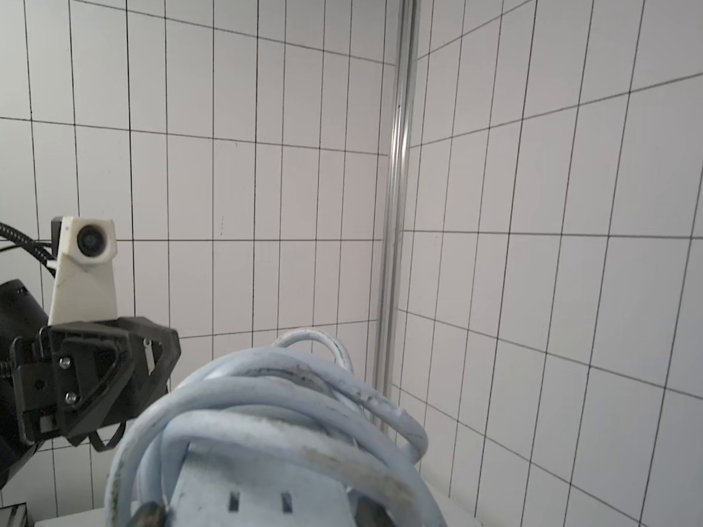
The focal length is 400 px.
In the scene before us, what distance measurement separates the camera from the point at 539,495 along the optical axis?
0.656 m

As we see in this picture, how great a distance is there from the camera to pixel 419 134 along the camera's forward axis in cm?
88.6

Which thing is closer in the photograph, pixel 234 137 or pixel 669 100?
pixel 669 100

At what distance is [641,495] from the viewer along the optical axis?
1.822ft

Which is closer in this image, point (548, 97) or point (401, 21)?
point (548, 97)

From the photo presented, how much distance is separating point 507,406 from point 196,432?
698mm

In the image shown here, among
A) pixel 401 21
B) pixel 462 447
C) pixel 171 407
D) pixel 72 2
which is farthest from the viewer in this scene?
pixel 401 21

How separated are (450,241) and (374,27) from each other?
42.6cm

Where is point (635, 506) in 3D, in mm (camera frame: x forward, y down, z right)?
(560, 276, 331)

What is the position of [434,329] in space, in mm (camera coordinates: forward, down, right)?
(840, 124, 150)

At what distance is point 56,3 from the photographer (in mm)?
542

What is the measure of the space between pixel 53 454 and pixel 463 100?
92.4 cm

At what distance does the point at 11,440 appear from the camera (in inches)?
10.56

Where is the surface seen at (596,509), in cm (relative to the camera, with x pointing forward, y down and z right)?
(59.4, 30.2, 30.8)

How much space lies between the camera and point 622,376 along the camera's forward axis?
0.581 meters

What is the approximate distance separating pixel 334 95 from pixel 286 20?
0.151 meters

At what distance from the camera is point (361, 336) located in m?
0.921

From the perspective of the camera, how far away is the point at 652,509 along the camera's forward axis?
0.546 metres

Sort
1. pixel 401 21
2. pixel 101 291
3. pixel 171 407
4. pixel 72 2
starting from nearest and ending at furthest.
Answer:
pixel 171 407 < pixel 101 291 < pixel 72 2 < pixel 401 21

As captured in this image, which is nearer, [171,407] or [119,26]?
[171,407]

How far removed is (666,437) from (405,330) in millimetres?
442

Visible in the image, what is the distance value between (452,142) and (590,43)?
9.11 inches

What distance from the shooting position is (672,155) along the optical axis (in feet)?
1.820
